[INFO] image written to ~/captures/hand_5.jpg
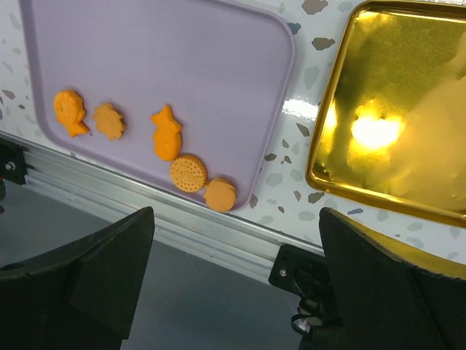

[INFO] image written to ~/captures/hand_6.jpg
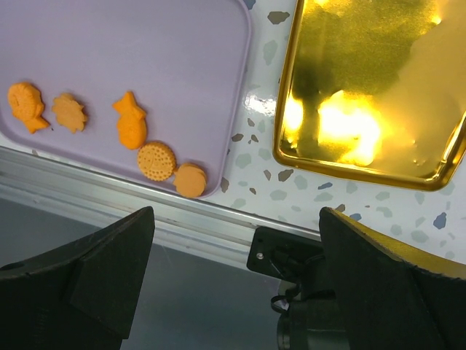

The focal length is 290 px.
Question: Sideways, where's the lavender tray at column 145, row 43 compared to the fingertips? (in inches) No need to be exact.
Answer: 4 inches left.

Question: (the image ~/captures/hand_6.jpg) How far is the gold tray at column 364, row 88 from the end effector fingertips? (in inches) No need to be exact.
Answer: My estimate: 8 inches.

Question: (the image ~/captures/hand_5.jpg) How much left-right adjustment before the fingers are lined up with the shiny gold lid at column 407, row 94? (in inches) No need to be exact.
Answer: Should be 6 inches right.

